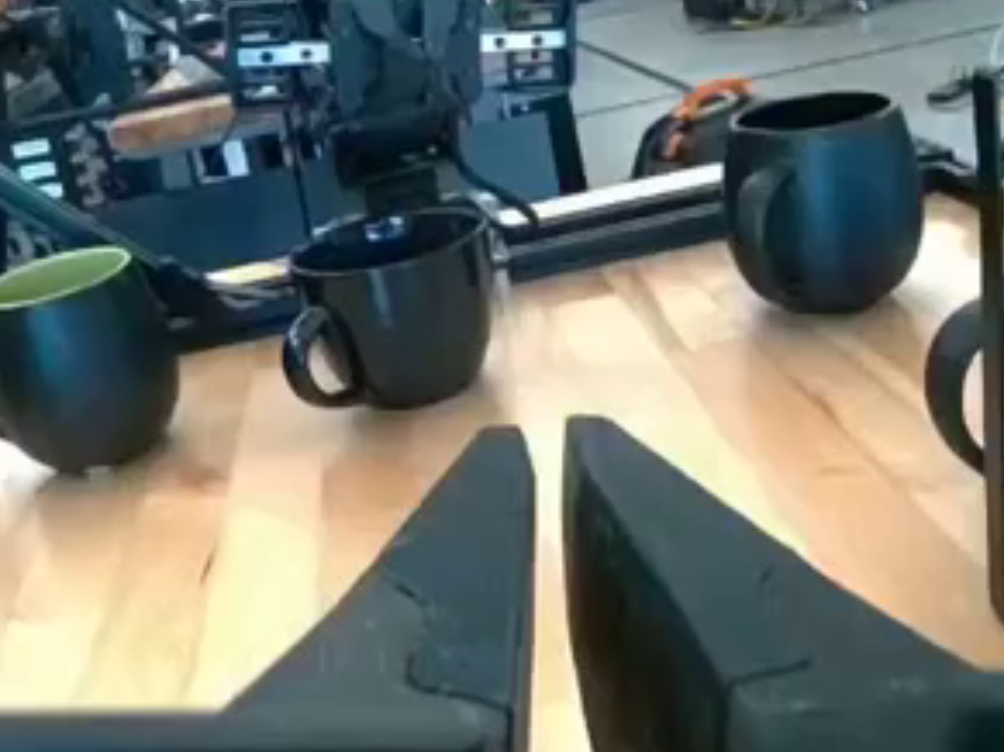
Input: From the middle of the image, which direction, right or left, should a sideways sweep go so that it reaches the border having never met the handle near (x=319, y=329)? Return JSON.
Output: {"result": "right"}
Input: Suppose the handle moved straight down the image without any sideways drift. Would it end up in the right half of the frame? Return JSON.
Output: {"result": "no"}
